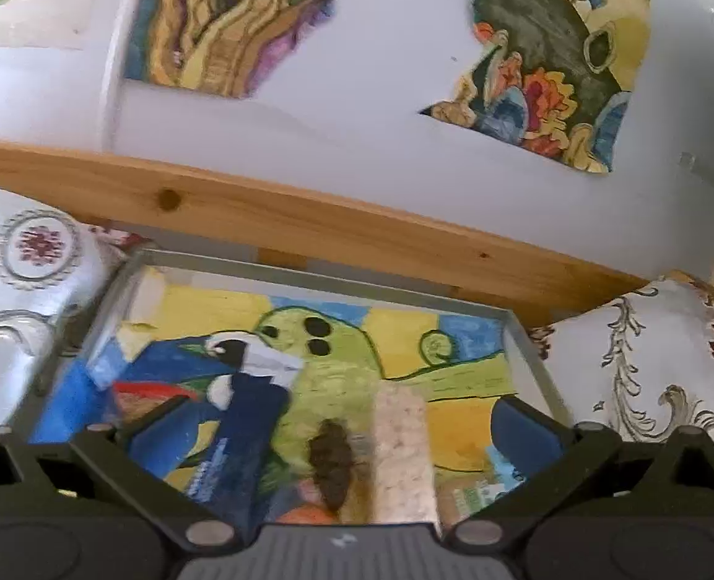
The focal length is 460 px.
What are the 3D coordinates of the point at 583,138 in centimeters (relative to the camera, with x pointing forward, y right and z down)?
(45.7, 25.8, -17.1)

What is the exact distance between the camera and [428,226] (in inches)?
15.87

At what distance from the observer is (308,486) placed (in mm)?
239

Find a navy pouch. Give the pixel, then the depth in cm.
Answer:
(243, 434), 27.5 cm

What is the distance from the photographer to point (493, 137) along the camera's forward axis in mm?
445

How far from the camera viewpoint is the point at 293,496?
23.9cm

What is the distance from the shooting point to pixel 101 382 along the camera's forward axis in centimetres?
26.8

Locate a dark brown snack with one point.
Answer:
[332, 462]

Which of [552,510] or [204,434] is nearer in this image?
[552,510]

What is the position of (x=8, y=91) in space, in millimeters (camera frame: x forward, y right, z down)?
(344, -363, -209)

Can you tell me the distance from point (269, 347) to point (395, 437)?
0.441ft

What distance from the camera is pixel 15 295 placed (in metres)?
0.242

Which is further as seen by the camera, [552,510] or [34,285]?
[34,285]

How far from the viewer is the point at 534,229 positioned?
1.624 ft

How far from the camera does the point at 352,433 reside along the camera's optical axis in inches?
12.12

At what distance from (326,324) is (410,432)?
0.149m

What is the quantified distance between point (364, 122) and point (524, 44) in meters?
0.192

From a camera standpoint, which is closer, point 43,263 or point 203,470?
point 203,470

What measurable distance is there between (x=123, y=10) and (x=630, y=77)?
550mm

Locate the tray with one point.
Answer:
(521, 348)

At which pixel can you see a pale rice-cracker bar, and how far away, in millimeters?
(400,453), 257 millimeters
